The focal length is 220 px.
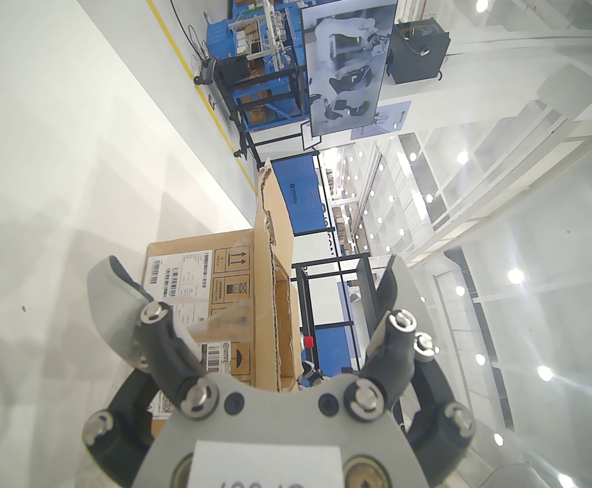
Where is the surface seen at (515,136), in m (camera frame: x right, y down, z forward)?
(3.738, -1.790, 3.230)

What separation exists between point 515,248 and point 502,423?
334.6 cm

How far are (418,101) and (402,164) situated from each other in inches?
73.33

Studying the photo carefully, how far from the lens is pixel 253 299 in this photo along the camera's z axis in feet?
0.810

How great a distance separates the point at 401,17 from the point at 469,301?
5.299 m

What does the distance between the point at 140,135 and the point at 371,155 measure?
5.486 m

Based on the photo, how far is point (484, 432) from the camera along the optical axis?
390.1 centimetres

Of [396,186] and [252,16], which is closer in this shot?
[252,16]

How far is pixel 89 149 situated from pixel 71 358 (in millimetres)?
218

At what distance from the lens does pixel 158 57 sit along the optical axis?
1445 millimetres

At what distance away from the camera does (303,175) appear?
147.43 inches

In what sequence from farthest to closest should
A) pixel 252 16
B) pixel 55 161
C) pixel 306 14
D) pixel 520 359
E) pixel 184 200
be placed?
pixel 520 359 > pixel 252 16 > pixel 306 14 > pixel 184 200 > pixel 55 161

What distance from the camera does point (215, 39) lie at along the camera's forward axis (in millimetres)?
2364

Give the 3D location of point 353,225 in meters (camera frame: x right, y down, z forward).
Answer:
(1.797, -0.583, 5.656)

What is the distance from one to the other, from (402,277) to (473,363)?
242.99 inches

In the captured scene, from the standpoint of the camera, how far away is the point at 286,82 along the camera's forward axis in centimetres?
248.8

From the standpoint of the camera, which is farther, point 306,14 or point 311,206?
point 311,206

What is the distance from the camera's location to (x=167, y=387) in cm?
6.6

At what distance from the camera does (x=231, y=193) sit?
8.351 ft

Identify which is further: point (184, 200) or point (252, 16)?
point (252, 16)

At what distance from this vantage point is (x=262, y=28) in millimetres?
2502

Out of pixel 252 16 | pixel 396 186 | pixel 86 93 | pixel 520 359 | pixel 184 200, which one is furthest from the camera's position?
pixel 396 186

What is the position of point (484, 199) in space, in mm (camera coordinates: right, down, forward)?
(3591, -866, 3748)
